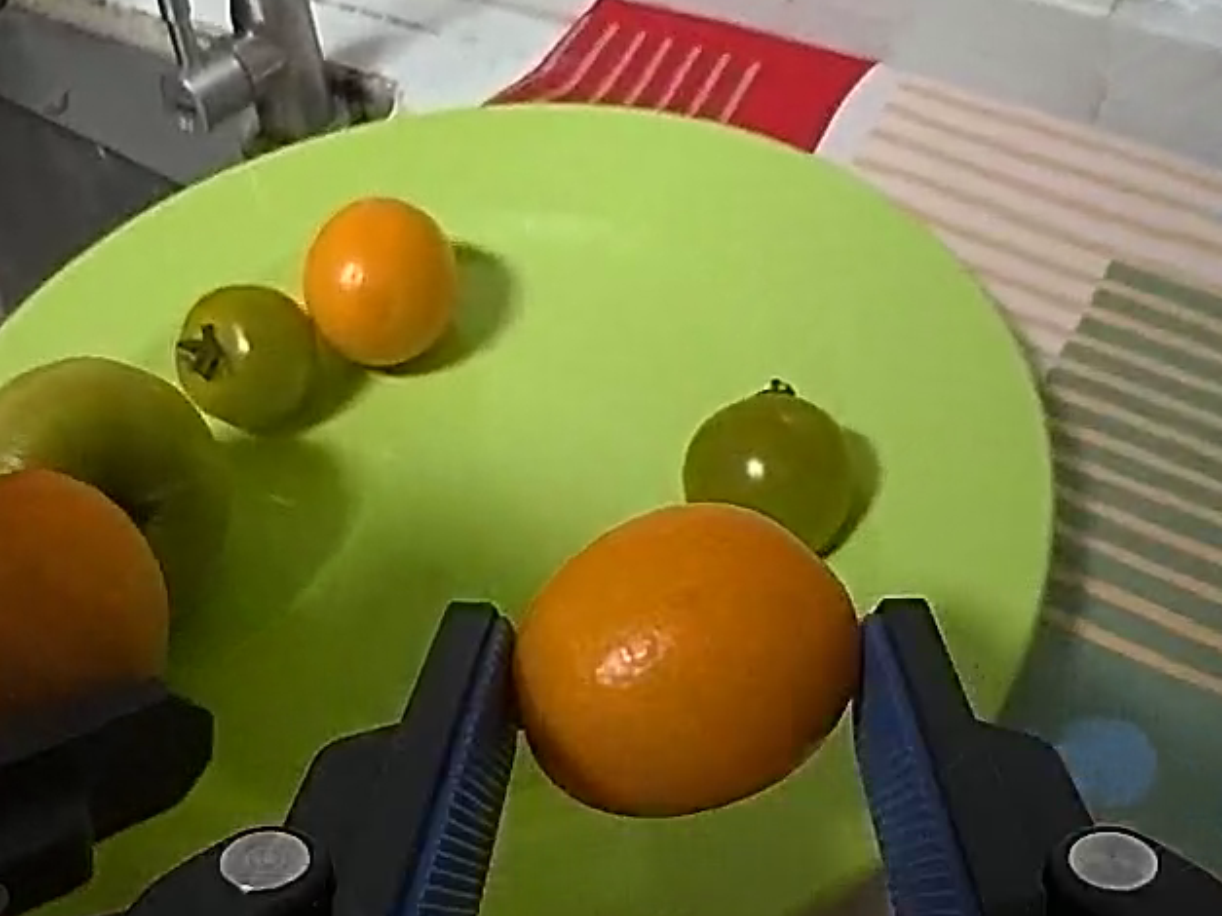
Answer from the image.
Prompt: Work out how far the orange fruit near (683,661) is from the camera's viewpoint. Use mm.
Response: 109

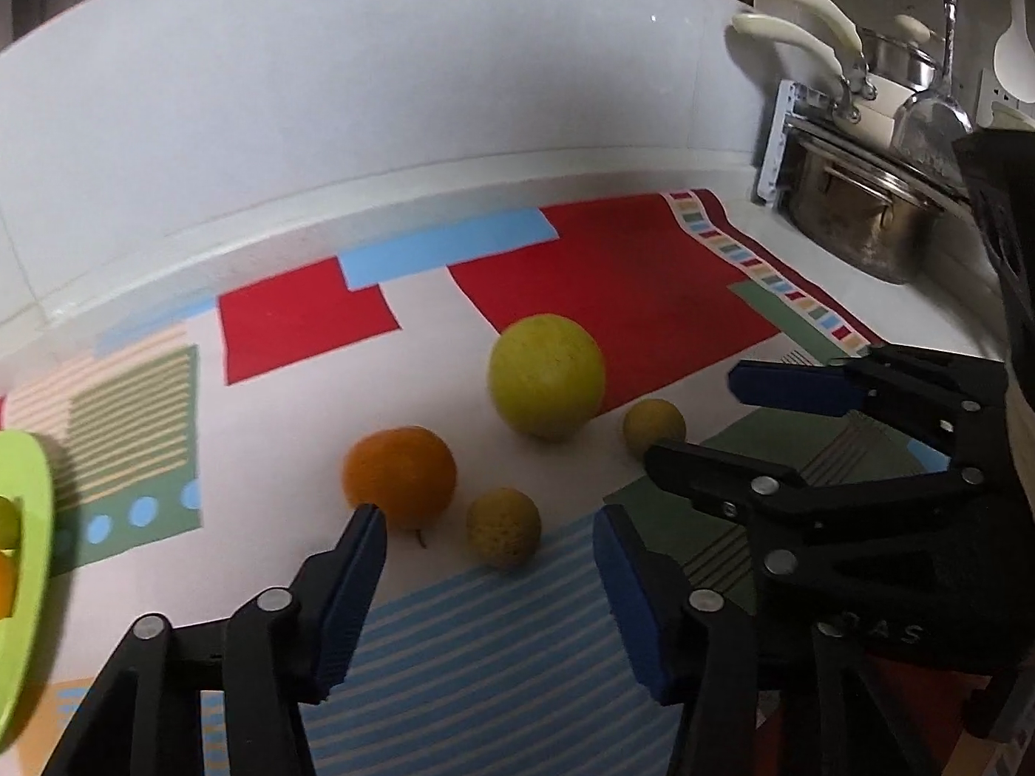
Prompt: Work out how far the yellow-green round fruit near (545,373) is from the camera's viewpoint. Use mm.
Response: 169

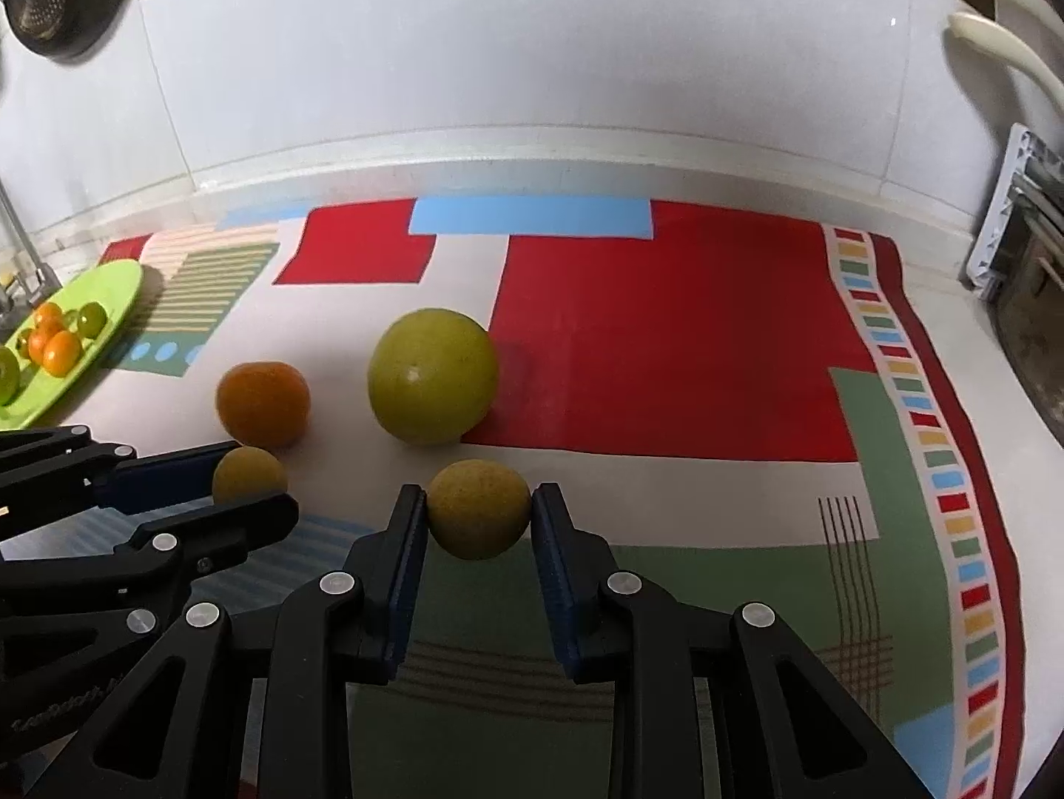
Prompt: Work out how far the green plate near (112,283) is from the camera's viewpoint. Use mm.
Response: 300

